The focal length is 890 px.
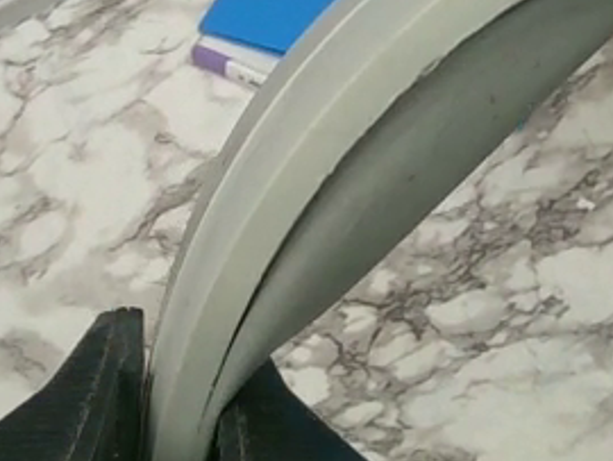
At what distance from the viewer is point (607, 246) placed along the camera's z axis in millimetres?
465

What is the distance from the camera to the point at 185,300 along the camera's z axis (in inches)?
4.32

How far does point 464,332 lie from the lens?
0.467 metres

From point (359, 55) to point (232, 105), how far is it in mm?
464

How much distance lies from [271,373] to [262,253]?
0.058ft

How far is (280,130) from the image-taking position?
0.109m

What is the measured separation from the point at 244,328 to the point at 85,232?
47.0 cm

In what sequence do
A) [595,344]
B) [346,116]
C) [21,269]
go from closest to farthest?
[346,116] < [595,344] < [21,269]

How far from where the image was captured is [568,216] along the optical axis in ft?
1.567

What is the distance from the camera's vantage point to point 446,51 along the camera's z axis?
0.102 m

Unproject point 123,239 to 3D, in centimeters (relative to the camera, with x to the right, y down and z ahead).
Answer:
(-11.4, 0.6, 54.4)

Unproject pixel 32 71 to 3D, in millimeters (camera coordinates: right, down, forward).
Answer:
(-197, -114, 624)

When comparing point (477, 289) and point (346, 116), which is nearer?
point (346, 116)

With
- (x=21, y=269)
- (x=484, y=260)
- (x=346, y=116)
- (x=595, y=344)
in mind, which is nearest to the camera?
(x=346, y=116)

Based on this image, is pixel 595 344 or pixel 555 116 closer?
pixel 595 344

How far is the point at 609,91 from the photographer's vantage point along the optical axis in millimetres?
500

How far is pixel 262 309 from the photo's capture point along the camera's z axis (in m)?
0.105

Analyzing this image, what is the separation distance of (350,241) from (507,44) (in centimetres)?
2.9

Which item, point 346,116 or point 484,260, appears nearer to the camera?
point 346,116

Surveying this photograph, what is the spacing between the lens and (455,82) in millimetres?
106

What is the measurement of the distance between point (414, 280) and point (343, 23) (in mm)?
375

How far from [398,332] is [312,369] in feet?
0.163

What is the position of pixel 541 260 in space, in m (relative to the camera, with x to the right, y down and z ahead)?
(0.120, 0.015, 0.471)
